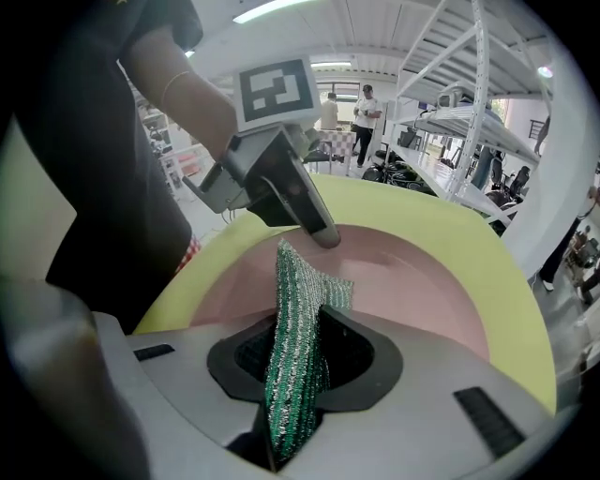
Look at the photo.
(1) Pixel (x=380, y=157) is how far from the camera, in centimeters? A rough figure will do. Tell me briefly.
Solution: The camera is separated from pixel (x=380, y=157) by 235 cm.
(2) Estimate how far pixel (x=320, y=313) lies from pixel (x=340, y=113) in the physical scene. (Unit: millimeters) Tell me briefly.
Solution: The estimated distance from pixel (x=320, y=313) to pixel (x=340, y=113) is 5818 mm.
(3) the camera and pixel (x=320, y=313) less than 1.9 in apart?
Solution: no
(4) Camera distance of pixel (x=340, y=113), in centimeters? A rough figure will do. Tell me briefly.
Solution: The z-distance from the camera to pixel (x=340, y=113) is 384 cm.
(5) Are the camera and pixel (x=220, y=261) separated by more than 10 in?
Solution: no
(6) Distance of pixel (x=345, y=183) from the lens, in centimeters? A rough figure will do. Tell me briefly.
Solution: In this image, the depth of pixel (x=345, y=183) is roughly 37 cm.
